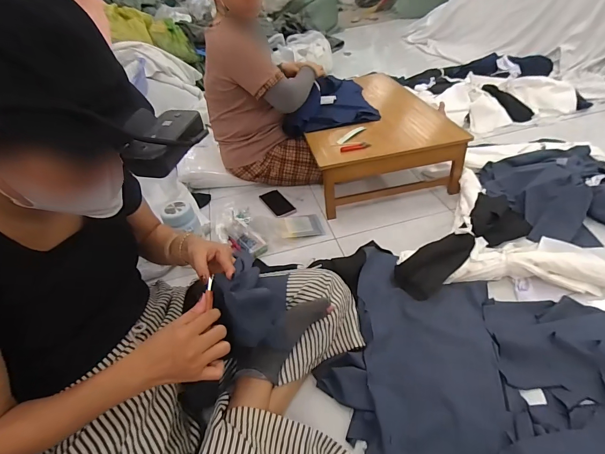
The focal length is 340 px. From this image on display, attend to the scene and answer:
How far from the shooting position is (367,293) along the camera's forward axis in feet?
2.764

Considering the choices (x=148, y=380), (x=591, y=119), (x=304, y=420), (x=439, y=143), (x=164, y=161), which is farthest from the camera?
(x=591, y=119)

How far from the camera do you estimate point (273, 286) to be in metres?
0.747

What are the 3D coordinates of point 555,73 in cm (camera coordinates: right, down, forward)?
(129.9, -78.5, 173.1)

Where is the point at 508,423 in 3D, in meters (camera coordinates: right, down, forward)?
(0.365, 0.348, 0.598)

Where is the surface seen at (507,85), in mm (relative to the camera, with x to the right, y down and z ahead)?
(978, -673, 1609)

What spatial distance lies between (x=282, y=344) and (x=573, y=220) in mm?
889

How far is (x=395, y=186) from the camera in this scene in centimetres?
126.7

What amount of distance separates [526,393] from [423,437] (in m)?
0.228

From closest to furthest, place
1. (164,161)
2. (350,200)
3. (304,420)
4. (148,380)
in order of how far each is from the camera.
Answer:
(164,161) → (148,380) → (304,420) → (350,200)

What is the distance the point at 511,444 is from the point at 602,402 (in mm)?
205

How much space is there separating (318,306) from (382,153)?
1.944 feet

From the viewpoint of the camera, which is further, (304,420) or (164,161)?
(304,420)

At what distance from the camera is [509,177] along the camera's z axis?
1146mm

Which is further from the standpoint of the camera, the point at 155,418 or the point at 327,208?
the point at 327,208

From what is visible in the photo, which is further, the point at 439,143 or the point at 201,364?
the point at 439,143

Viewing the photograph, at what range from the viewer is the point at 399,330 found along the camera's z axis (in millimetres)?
752

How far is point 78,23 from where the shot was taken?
1.153ft

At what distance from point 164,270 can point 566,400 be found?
1.009 metres

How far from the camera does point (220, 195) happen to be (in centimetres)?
135.0

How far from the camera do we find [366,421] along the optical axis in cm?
65.3

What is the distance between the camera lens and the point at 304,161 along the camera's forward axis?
4.115ft

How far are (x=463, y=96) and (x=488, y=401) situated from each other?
133.9cm
